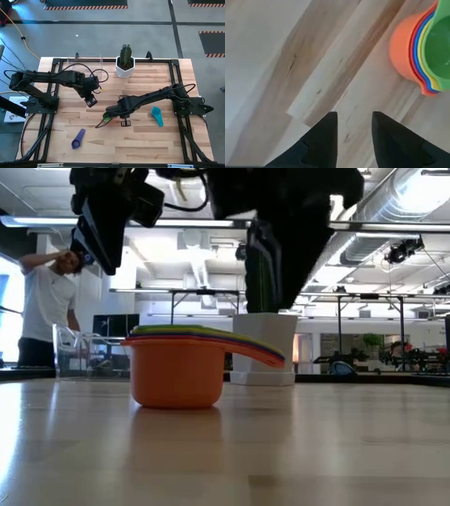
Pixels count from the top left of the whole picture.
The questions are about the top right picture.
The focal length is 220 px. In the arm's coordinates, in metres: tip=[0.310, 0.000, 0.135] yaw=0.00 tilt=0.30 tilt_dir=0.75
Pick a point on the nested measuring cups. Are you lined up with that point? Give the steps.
Nested measuring cups: at (438, 52)
Where the gripper would land: (317, 82)
Gap right in the picture ≈ 0.124 m
Gap up in the picture ≈ 0.035 m
Picture right, in the arm's axes = (cos(yaw), sin(yaw)) = (cos(0.00), sin(0.00)) = (1.000, 0.000)
Picture up, in the arm's axes = (-sin(yaw), cos(yaw)) = (0.000, 1.000)
Move = gap right × picture right + gap up × picture up = 0.124 × (1.000, 0.000) + 0.035 × (0.000, 1.000) = (0.124, 0.035) m
Goal = tip + move = (0.310, 0.000) + (0.124, 0.035) = (0.434, 0.035) m
Length of the move = √(0.124² + 0.035²) = 0.129 m
Lined up (within 0.02 m)? 0.129 ≥ 0.02, so no
